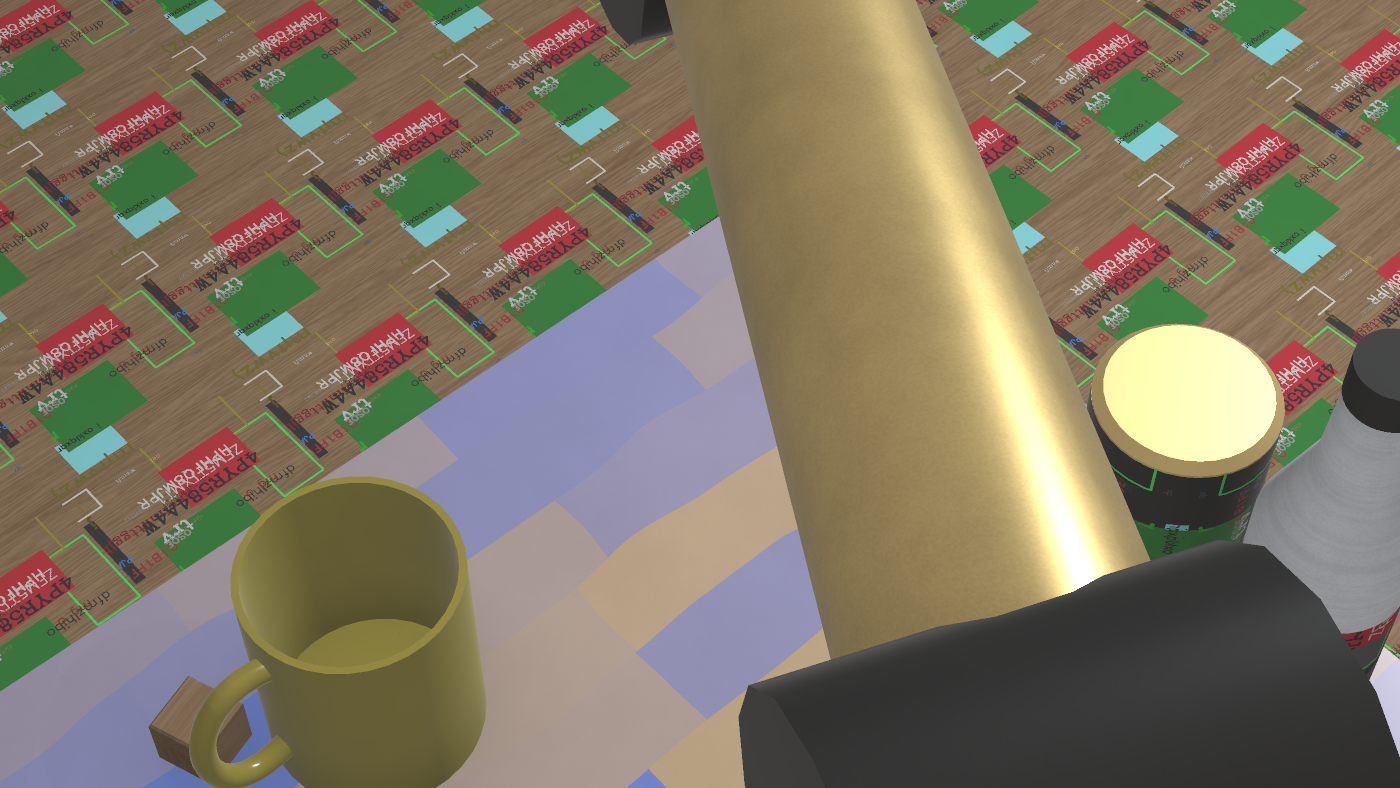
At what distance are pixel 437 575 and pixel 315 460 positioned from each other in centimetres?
109.9

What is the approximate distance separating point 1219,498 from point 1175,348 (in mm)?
62

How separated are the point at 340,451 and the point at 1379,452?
1.34m

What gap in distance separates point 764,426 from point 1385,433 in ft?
1.08

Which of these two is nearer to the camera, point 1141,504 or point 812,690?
point 812,690

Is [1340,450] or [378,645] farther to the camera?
[378,645]

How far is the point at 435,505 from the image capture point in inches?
35.46

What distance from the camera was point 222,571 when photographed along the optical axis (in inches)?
39.46

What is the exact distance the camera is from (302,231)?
7.127 feet

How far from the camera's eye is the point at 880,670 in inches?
16.48

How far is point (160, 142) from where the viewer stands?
2240 millimetres

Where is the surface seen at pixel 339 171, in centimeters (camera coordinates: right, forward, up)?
(-33.3, 221.7, 20.6)

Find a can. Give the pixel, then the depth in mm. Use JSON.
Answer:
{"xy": [1186, 432], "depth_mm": 909}

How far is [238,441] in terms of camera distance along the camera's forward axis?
2029 millimetres

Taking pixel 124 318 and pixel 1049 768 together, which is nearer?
pixel 1049 768

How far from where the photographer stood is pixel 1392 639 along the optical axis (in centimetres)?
191.0

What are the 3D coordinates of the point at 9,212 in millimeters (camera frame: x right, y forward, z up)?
(-629, 2186, 165)

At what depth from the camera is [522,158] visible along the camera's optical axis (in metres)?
2.23
